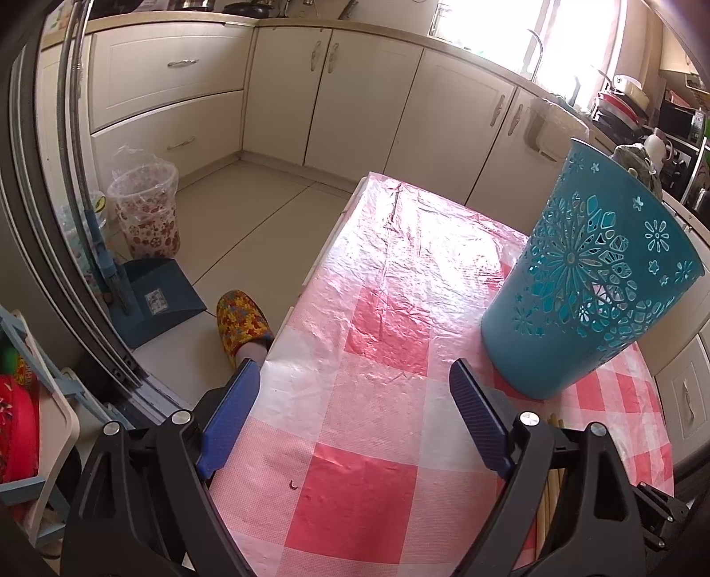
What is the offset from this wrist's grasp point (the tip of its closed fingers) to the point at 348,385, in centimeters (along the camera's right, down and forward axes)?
(-0.3, 1.7, 1.1)

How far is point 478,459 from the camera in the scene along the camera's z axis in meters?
0.124

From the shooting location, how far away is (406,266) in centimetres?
22.3

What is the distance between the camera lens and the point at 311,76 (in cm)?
86.7

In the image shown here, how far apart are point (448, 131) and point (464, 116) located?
92mm

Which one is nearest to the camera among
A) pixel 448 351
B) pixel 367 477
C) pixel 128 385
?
pixel 367 477

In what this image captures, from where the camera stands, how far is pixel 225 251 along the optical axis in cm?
79.9

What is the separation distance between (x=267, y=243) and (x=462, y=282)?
2.486 feet

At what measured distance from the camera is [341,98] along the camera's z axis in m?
0.909

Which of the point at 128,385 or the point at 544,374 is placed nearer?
the point at 544,374

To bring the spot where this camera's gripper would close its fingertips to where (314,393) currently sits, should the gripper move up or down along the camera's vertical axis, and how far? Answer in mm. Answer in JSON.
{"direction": "down", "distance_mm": 19}

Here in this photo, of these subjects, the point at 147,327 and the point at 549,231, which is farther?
the point at 147,327

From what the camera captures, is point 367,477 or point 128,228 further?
point 128,228

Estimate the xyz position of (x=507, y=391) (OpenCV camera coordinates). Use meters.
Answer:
(0.111, 0.074, 0.163)

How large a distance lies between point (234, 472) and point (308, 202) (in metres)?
1.086

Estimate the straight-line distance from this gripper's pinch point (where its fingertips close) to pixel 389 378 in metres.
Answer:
0.034

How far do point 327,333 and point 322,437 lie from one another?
0.061 m

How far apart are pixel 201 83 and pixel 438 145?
974mm

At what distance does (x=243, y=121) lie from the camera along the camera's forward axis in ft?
3.541

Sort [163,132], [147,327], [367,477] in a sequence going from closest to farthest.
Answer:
[367,477], [147,327], [163,132]

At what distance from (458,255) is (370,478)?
0.219m

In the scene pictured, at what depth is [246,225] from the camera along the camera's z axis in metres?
0.906

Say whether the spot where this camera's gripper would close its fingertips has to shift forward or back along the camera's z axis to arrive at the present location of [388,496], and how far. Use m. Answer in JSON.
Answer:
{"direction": "back", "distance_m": 0.028}

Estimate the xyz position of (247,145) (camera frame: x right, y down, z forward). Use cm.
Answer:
(-53.0, -71.7, 116.8)

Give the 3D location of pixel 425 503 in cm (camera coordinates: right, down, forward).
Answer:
(3.6, 10.8, 10.2)

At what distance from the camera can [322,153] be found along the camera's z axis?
1.101 metres

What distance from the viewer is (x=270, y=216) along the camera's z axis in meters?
0.967
